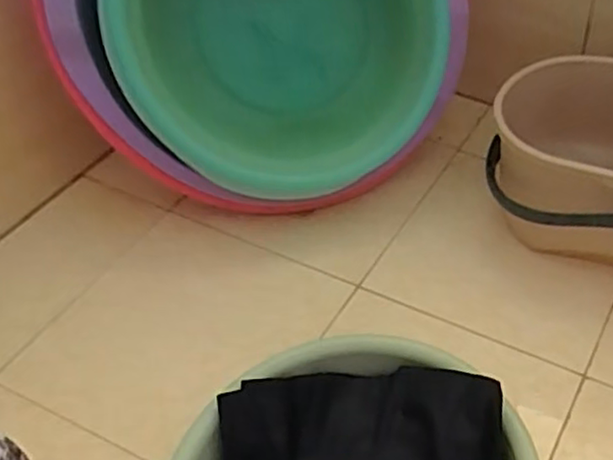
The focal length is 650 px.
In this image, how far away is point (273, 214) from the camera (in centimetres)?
90.5

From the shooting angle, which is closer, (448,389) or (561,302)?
(448,389)

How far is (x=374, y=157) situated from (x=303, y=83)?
0.523ft

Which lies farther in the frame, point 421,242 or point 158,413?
point 421,242

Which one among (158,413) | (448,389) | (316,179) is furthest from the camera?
(316,179)

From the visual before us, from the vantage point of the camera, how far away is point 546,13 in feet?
3.032

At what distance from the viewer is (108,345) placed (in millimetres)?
818

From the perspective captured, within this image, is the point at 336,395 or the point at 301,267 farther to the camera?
the point at 301,267

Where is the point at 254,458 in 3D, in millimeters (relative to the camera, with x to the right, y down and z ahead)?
(-43, 199, 570)

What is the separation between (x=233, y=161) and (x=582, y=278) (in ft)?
1.489

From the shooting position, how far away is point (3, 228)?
95.8 centimetres

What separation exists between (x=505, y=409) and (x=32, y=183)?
2.335 ft

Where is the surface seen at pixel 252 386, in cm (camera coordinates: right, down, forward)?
(-4.4, 14.0, 59.2)

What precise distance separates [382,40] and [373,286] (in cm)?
31.2

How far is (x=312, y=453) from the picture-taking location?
22.66 inches

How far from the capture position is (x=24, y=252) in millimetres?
940

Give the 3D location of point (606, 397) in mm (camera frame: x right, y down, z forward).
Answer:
(332, 185, 663)

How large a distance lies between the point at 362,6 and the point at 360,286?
0.347m

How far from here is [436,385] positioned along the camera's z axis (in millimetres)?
560

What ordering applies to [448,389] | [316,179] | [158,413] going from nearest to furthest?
[448,389], [158,413], [316,179]

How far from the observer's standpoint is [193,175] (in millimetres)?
868

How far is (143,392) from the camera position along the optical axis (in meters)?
0.761

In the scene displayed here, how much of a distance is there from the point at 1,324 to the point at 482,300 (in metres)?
0.567
